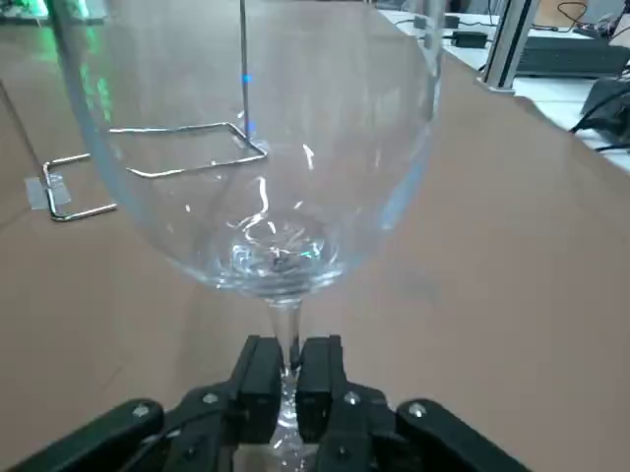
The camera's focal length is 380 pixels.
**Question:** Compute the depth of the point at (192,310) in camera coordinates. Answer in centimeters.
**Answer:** Approx. 24.5 centimeters.

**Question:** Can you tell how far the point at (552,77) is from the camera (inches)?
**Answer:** Approx. 31.6 inches.

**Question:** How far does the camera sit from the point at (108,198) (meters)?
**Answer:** Approx. 0.345 meters.

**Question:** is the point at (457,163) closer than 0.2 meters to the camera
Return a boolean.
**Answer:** False

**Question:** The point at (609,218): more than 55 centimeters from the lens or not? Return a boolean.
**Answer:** False

